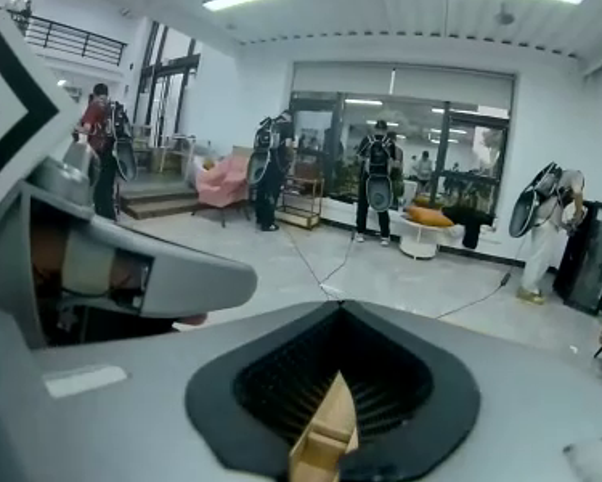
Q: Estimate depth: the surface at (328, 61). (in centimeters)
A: Approx. 306.5 centimeters.
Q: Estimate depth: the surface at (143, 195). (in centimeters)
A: Approx. 306.8 centimeters.
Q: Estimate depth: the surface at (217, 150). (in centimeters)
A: Approx. 441.9 centimeters.
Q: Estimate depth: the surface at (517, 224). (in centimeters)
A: Approx. 163.7 centimeters.
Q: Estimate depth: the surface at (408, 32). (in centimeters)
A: Approx. 214.6 centimeters.
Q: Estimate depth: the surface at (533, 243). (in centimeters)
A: Approx. 154.1 centimeters.
